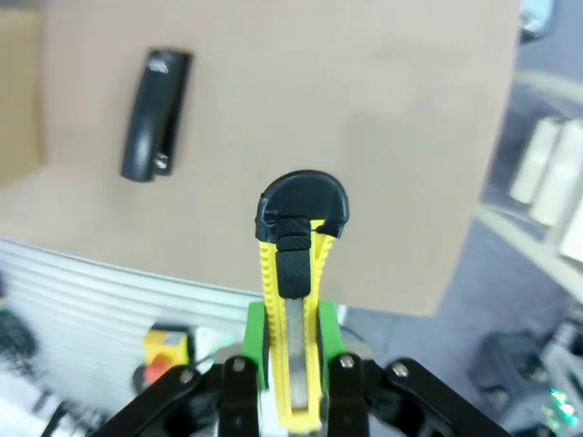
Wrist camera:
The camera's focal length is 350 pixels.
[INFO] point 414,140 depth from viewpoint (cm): 30
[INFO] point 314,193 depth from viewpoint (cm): 12
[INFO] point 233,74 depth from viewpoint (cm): 28
